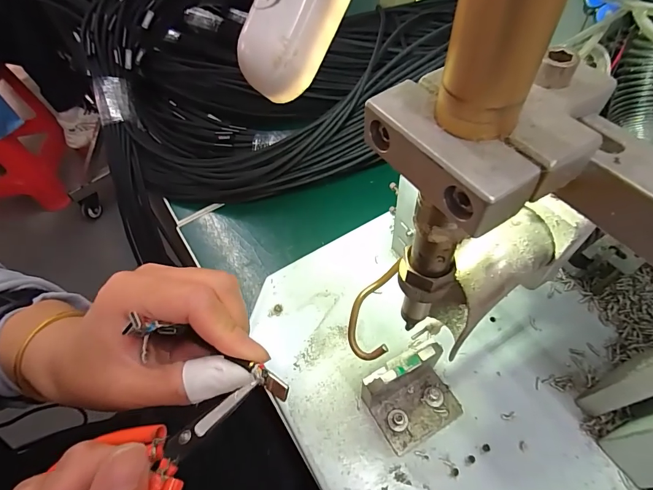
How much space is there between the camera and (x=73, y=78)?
3.890 feet

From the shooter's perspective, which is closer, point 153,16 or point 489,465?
point 489,465

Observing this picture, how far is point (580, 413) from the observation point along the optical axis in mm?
234

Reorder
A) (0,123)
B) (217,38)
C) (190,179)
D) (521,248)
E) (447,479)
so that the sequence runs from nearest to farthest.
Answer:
1. (521,248)
2. (447,479)
3. (190,179)
4. (217,38)
5. (0,123)

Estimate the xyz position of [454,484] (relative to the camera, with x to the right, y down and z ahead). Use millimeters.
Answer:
(73, 137, 217)

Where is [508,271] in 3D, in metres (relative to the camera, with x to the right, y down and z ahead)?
(0.075, 0.011, 0.156)

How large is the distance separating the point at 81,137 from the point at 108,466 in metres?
1.539

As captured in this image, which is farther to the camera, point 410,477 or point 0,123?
point 0,123

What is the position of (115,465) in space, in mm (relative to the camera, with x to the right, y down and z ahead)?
(-74, 76, 130)

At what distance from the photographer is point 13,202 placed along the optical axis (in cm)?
132.4

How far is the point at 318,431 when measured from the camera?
236mm

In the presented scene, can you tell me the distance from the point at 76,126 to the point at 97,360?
1.469 metres

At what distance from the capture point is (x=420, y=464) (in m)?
0.223

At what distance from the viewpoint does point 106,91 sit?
0.381 m

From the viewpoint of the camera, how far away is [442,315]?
198 mm

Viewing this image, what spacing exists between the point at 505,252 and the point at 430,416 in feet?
0.427

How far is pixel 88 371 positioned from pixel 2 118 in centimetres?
144.6

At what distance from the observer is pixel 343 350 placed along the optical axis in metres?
0.265

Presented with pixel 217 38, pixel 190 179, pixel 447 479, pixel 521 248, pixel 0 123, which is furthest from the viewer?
pixel 0 123

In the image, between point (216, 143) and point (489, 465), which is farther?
point (216, 143)

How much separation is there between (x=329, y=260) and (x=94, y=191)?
1316mm

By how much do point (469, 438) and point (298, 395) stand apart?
4.25 inches

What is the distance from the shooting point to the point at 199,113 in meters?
0.404
